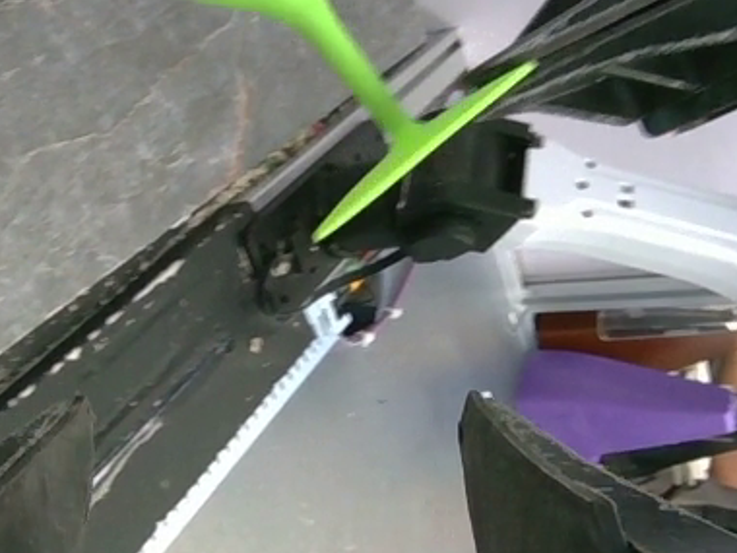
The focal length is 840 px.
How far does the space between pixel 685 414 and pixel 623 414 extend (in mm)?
56

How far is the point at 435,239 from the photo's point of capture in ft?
1.700

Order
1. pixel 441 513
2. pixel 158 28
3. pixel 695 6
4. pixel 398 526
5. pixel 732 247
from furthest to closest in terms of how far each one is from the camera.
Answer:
pixel 441 513 > pixel 398 526 > pixel 732 247 > pixel 158 28 > pixel 695 6

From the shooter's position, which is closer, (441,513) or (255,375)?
(255,375)

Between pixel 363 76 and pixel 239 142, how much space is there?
318 millimetres

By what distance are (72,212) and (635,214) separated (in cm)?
32.3

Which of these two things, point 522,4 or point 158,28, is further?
point 522,4

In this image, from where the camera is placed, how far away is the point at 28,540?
103 millimetres

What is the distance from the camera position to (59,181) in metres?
0.415

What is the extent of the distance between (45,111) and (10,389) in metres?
0.139

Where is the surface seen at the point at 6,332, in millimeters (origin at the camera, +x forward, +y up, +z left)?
(381, -26, 171)

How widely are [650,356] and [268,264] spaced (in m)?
0.546

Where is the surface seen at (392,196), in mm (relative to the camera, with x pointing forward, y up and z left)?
(555, 51, -14)

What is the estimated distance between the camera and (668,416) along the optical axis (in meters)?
0.831

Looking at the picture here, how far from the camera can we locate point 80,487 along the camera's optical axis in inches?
5.19

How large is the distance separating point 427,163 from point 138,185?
173 millimetres

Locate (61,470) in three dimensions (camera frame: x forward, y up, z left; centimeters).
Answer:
(12.1, -2.9, 4.6)

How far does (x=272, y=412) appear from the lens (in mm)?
546

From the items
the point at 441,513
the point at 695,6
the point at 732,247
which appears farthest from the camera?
the point at 441,513

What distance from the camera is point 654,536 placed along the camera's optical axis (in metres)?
0.087

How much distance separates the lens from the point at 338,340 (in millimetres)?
620

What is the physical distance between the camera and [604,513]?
0.304 feet

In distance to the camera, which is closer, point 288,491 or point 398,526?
point 288,491
